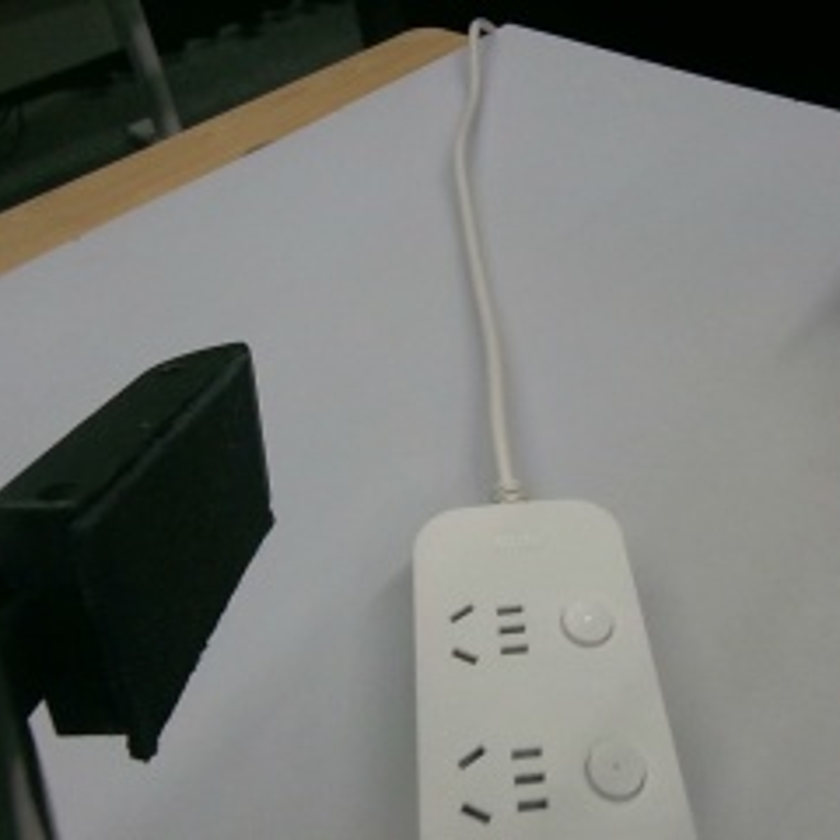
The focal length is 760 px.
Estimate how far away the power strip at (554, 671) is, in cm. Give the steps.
Physical size: about 6.7 cm
Opposite edges: (416, 674), (654, 669)
Size in the image = sqrt((654 - 416)^2 + (674 - 669)^2) = 238 px
Depth = focal length * physical size / size in the image = 760 * 6.7 / 238 = 21.4 cm
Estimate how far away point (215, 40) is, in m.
2.432
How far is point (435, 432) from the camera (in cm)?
32.1
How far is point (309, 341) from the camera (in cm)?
36.4
